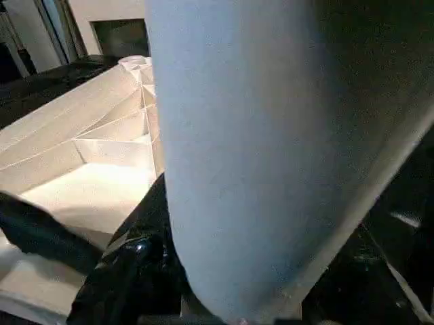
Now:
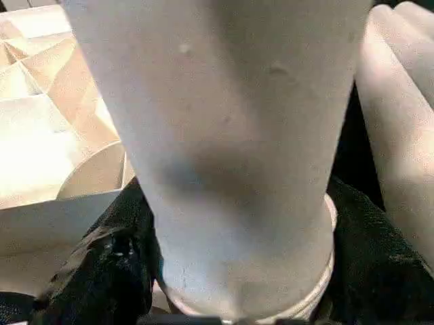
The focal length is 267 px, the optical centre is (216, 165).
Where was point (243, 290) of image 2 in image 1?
out of view
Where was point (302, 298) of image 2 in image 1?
out of view
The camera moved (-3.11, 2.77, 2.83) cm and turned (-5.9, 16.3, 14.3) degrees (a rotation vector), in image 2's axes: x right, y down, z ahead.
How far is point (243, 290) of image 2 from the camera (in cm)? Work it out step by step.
In image 1: out of view, so can't triangulate
Depth ~ 7.0 cm
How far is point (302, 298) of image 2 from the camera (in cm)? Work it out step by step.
In image 1: out of view, so can't triangulate
Depth ~ 7.3 cm
